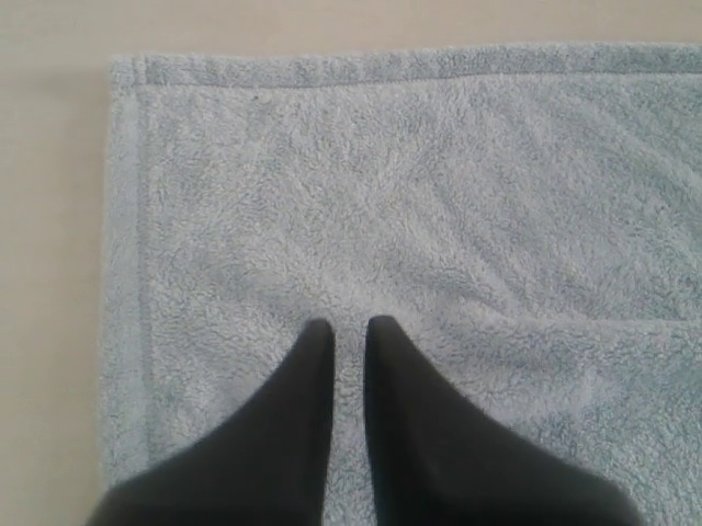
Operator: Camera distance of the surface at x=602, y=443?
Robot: 217mm
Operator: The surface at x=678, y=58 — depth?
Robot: 287mm
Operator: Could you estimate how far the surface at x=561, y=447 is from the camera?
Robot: 218mm
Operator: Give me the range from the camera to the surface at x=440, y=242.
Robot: 245mm
